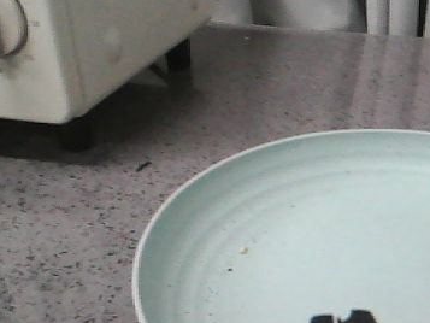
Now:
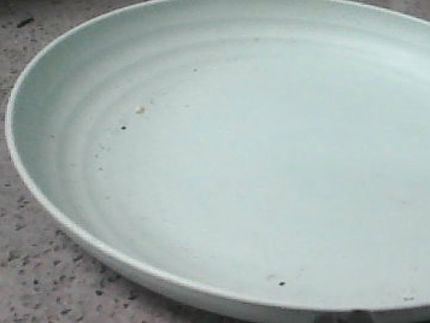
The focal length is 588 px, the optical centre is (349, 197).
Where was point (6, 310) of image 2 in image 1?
out of view
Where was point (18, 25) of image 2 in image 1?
[137, 169]
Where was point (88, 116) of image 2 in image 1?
[199, 260]
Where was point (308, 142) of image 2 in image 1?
[400, 278]
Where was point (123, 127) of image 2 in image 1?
[229, 268]
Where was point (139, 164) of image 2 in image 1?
[243, 307]
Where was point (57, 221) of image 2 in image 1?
out of view
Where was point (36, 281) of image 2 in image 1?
out of view
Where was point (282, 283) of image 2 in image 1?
out of view
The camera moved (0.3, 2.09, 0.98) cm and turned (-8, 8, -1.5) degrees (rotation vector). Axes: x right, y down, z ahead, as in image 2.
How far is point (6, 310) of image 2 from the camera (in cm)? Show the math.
Same point in image 1: out of view, so can't triangulate
Depth by eye ≈ 15.8 cm
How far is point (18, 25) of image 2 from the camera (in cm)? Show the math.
Same point in image 1: (137, 169)
Lens distortion: too large to triangulate
Depth by eye ≈ 28.6 cm
